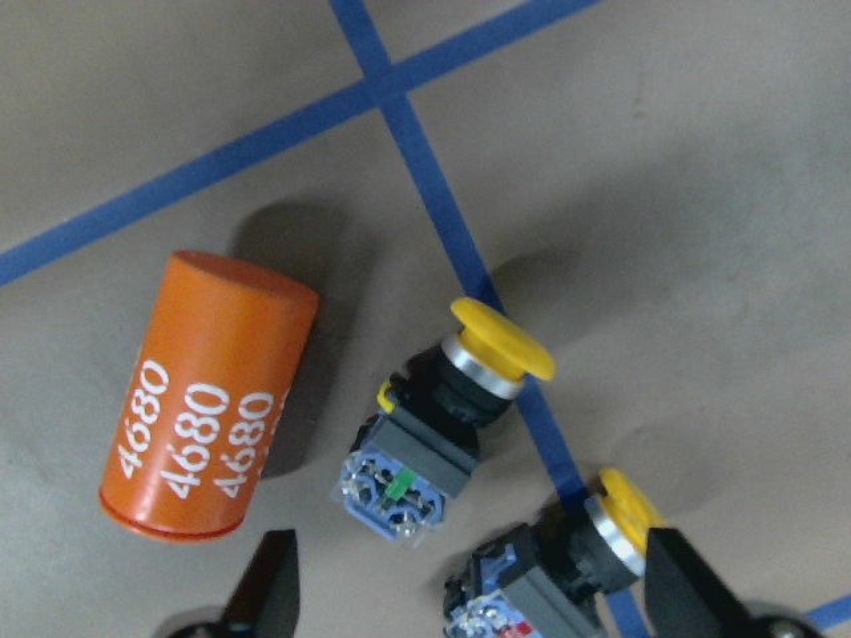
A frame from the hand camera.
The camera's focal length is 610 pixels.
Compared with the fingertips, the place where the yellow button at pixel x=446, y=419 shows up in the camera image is higher.
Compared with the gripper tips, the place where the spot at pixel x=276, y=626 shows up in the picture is lower.
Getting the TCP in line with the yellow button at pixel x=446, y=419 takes 0.7 centimetres left and 2.4 centimetres up.
